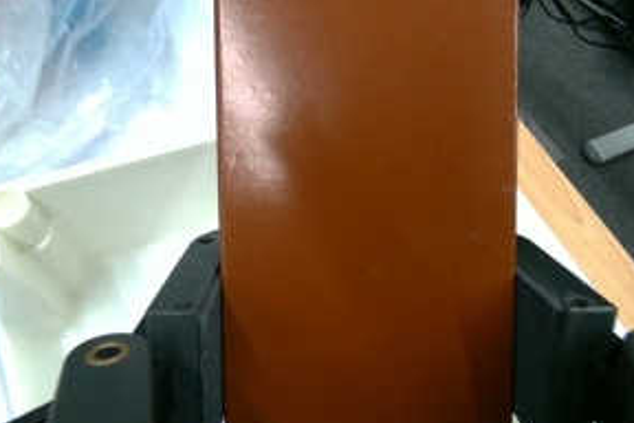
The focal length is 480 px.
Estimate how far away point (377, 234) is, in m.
0.079
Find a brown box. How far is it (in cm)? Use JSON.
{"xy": [368, 217], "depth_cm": 7.9}
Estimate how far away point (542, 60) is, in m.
1.450
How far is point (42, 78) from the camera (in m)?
0.234
